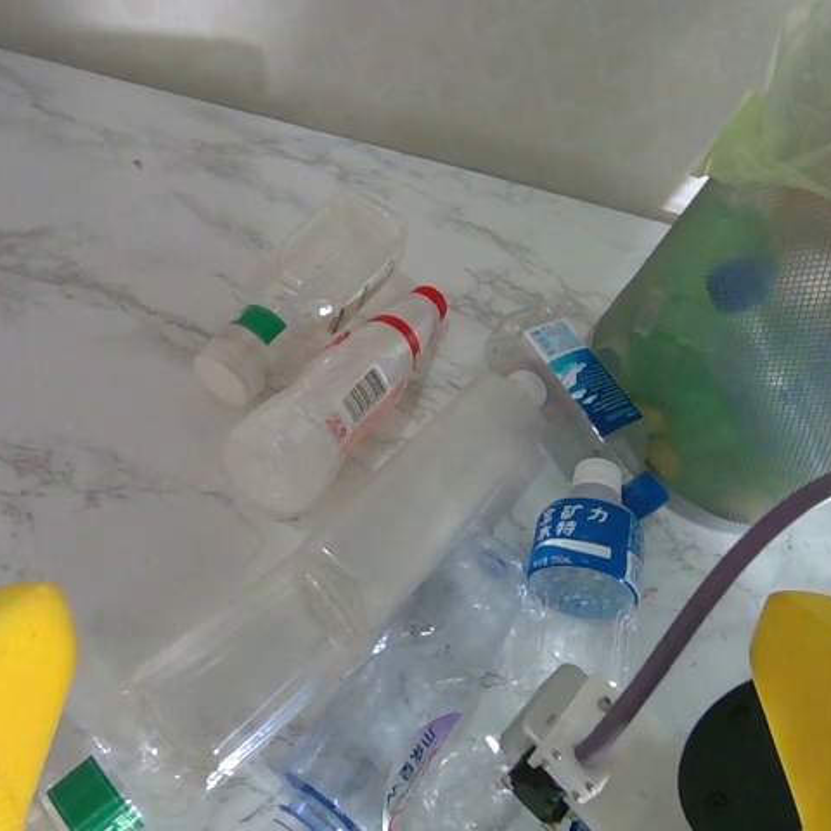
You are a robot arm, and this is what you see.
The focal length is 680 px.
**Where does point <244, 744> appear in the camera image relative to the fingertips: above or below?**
Point <244, 744> appears below the fingertips in the camera image.

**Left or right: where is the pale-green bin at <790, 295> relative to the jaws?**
Going by the photo, right.

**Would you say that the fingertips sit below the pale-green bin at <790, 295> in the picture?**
Yes.

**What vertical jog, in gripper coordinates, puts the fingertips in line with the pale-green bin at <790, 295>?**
It's 5.1 centimeters down.

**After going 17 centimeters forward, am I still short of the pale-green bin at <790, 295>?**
Yes

